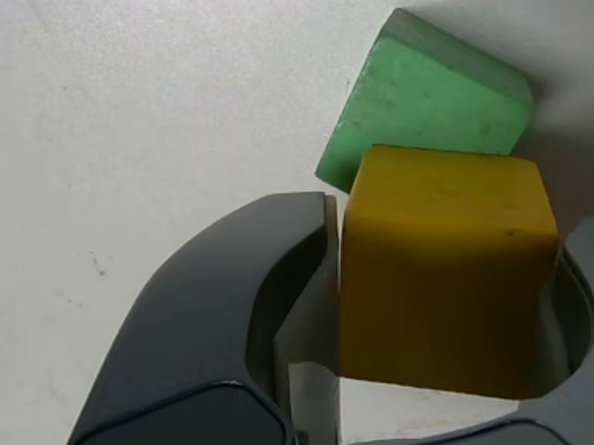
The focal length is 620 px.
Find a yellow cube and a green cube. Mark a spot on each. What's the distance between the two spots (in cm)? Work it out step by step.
Yellow cube: pixel (450, 233), depth ≈ 11.6 cm
Green cube: pixel (428, 91), depth ≈ 14.8 cm
Gap in the image plane ≈ 3.6 cm
Depth gap = 14.8 − 11.6 = 3.2 cm
Straight-line distance = √(gap in the image plane² + depth gap²) = √(3.6² + 3.2²) = 4.8 cm
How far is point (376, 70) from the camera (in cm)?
14.8
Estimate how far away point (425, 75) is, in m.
0.146
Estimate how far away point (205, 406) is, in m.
0.075
